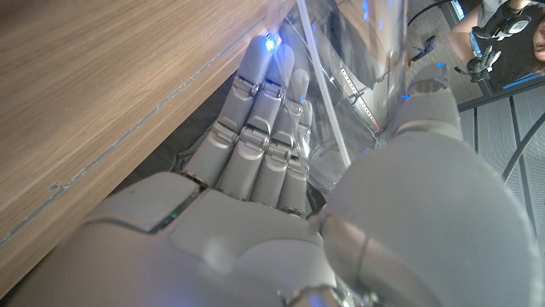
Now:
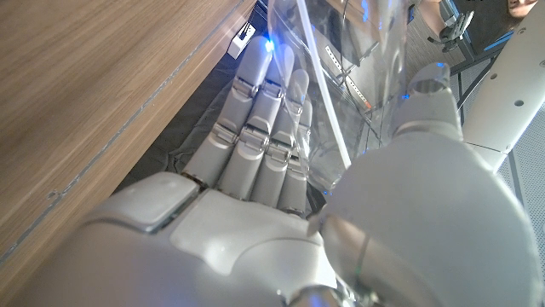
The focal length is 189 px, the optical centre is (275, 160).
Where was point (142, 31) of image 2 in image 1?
[171, 32]
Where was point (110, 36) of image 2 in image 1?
[138, 33]
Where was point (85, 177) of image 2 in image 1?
[91, 171]
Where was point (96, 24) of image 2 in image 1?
[127, 19]
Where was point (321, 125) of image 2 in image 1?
moved
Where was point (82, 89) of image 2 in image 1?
[101, 84]
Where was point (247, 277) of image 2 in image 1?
moved
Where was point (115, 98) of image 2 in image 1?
[133, 95]
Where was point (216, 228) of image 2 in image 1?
moved
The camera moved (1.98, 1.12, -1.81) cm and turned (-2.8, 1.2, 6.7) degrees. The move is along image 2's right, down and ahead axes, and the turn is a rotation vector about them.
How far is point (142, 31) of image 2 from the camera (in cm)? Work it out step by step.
In image 1: (171, 32)
Lens distortion: small, but non-square pixels can throw off triangulation
Estimated depth ~ 25.1 cm
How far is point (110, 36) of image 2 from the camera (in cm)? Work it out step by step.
In image 1: (138, 33)
Lens distortion: small, but non-square pixels can throw off triangulation
Estimated depth ~ 20.7 cm
